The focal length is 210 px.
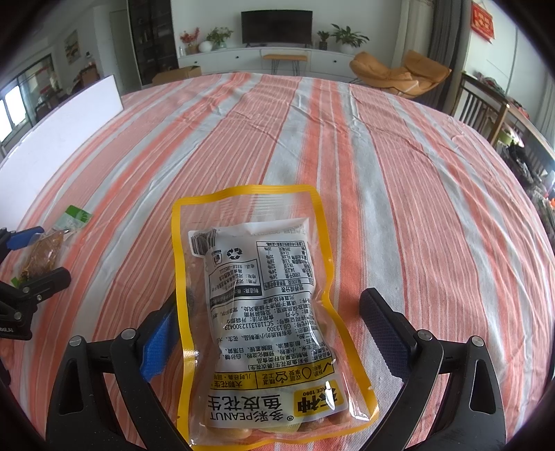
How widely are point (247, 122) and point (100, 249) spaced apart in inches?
8.43

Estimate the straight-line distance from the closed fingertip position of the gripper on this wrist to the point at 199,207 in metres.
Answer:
0.070

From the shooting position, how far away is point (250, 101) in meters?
0.291

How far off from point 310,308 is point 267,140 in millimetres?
181

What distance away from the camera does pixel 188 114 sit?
0.894 ft

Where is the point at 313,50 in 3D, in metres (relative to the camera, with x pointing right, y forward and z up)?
(0.428, 1.759, 2.023)

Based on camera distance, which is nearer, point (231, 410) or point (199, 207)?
point (231, 410)

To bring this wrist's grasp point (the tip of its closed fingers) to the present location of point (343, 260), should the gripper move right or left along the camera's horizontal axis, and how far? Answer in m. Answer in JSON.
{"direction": "right", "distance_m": 0.042}

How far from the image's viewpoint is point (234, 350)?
3.01 inches

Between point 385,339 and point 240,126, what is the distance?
0.834 ft

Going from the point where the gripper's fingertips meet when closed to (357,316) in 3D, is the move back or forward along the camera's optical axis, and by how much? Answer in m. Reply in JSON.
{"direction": "back", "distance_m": 0.021}

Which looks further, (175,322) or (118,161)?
(118,161)

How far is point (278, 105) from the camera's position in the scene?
279mm

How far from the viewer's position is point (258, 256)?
0.104 meters

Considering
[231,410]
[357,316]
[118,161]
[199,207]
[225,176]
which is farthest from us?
[118,161]

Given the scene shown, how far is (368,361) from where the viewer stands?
0.300ft

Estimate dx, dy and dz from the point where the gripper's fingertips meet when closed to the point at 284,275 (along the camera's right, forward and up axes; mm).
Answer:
(3, -31, 16)

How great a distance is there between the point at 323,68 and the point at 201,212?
2.620 metres

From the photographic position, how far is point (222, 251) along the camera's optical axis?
0.353 feet

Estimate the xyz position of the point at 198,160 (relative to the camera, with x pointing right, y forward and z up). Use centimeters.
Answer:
(-7.6, 19.5, 6.9)

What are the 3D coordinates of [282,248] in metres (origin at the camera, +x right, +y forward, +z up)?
(0.004, 0.109, -0.009)

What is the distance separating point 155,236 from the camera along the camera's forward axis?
141mm

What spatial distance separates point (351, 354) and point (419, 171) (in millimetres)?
201

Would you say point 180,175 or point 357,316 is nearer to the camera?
point 357,316

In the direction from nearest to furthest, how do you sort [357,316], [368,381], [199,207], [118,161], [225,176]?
[368,381]
[357,316]
[199,207]
[225,176]
[118,161]

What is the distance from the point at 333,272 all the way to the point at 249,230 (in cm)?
5.6

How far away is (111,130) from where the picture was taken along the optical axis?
28.0 cm
